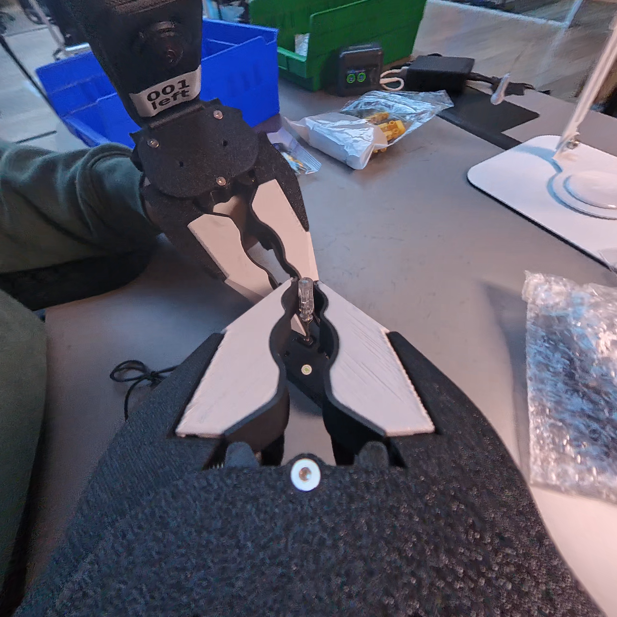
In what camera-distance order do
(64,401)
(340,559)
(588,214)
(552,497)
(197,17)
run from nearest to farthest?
(340,559)
(197,17)
(552,497)
(64,401)
(588,214)

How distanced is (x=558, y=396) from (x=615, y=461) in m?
0.039

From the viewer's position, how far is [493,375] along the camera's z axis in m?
0.194

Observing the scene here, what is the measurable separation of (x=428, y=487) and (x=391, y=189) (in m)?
0.338

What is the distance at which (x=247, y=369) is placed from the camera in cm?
8.0

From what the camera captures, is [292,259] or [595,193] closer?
[292,259]

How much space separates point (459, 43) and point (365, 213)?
3.648 metres

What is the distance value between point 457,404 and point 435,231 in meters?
0.255

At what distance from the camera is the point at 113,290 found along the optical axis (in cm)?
26.9

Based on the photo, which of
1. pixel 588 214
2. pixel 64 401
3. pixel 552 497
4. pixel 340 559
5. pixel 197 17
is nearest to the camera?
pixel 340 559

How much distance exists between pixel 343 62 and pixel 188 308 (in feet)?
1.587

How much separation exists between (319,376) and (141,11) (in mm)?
187

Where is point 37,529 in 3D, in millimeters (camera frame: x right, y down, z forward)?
(-174, 142, 166)

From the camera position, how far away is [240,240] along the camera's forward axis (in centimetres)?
16.6

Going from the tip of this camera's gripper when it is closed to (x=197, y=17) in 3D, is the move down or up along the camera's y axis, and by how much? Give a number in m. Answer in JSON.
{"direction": "up", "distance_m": 0.101}

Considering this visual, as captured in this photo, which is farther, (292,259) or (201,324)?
(201,324)

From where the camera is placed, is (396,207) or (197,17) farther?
(396,207)

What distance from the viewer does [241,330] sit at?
9.7 cm

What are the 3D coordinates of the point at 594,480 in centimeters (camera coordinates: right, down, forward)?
(16.3, 9.8, 14.8)

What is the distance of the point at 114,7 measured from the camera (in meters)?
0.083

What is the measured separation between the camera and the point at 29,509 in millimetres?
172

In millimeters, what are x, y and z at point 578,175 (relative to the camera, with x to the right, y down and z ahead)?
(301, -148, 289)

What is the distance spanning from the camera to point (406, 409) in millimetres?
69

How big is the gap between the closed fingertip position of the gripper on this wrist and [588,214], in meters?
0.322

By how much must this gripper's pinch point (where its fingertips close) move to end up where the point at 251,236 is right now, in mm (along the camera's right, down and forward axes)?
(-48, -45, 64)

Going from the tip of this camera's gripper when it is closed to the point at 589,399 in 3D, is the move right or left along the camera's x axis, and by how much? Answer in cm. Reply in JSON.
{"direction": "right", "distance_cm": 17.4}

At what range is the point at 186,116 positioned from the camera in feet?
0.528
